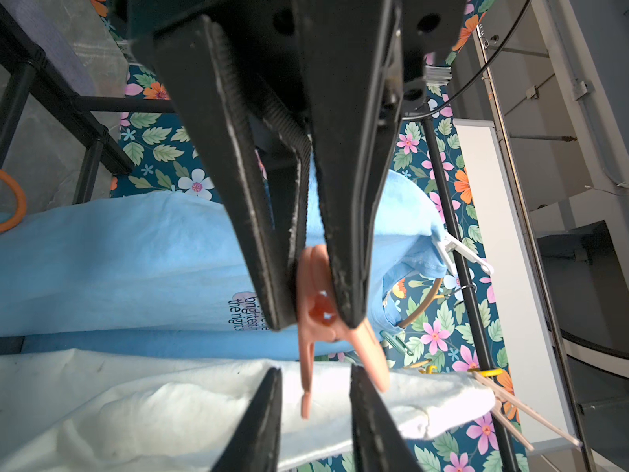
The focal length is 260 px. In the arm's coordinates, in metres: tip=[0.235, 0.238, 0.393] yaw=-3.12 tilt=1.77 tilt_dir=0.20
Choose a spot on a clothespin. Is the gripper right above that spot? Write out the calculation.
Clothespin: pixel (448, 244)
Where the gripper would land: (276, 386)
Offset right in the picture ≈ -0.179 m, after correcting for the viewing angle (in raw pixels, the point is right of the landing spot)
Offset up in the picture ≈ 0.025 m
Picture right, in the arm's axes = (cos(yaw), sin(yaw)) = (cos(-3.12), sin(-3.12)) = (-1.000, -0.022)
Picture up, in the arm's axes = (-sin(yaw), cos(yaw)) = (0.022, -1.000)
Move = offset right × picture right + offset up × picture up = -0.179 × (-1.000, -0.022) + 0.025 × (0.022, -1.000) = (0.180, -0.021) m
Goal = tip + move = (0.235, 0.238) + (0.180, -0.021) = (0.415, 0.217) m
Distance to move = √(0.180² + (-0.021)²) = 0.181 m
Lined up (within 0.02 m)? 0.181 ≥ 0.02, so no
